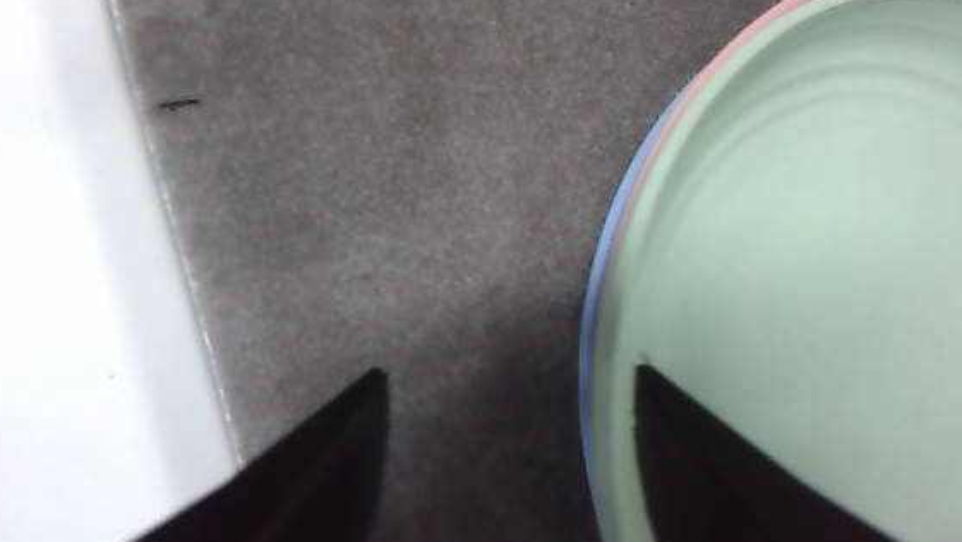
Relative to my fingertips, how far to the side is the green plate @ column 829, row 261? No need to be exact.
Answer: Right 3 in.
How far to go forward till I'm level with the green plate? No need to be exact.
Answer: About 3 in.
